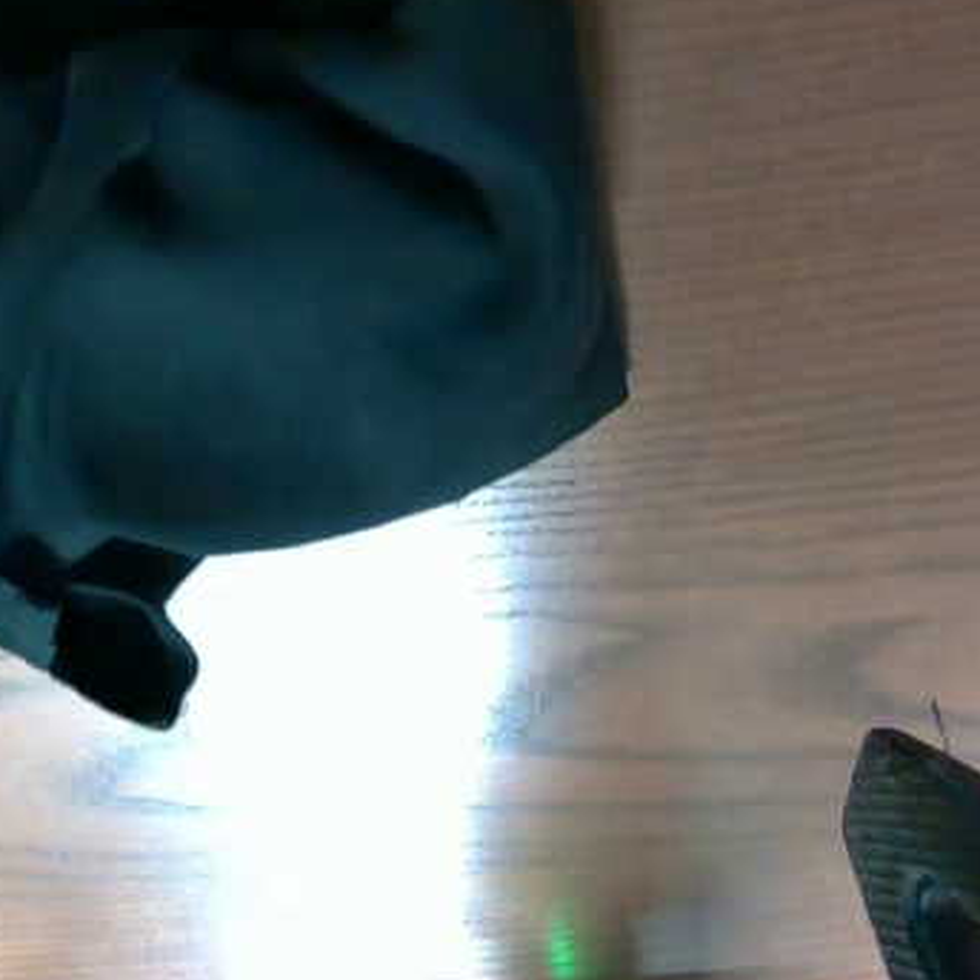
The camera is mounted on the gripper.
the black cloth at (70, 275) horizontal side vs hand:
left
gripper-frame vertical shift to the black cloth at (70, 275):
3 centimeters up
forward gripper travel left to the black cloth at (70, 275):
13 centimeters
